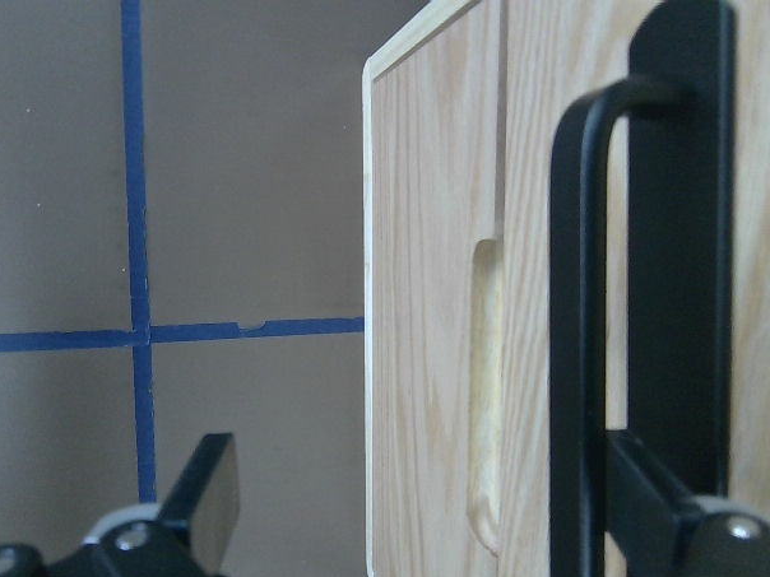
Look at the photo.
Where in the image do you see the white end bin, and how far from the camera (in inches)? not in frame
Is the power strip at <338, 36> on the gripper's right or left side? no power strip visible
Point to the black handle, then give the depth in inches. <578, 317>, 5.4 inches
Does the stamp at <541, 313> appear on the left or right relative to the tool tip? not in frame
